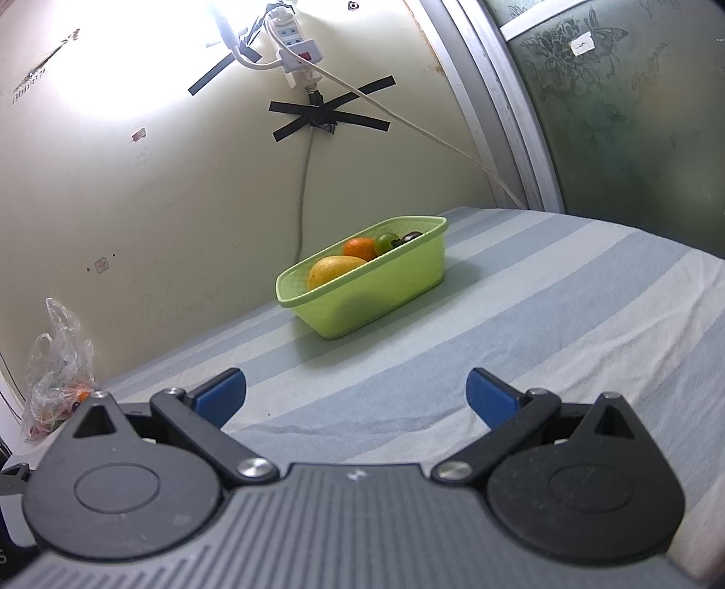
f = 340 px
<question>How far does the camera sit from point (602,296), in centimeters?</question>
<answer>17.9 cm.</answer>
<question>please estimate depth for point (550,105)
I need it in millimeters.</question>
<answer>355 mm.</answer>
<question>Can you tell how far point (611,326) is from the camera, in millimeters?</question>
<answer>153 mm.</answer>
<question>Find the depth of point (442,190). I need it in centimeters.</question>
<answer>59.6 cm.</answer>
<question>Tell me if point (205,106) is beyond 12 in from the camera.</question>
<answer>Yes.</answer>
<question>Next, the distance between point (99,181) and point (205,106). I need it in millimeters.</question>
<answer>254 mm.</answer>
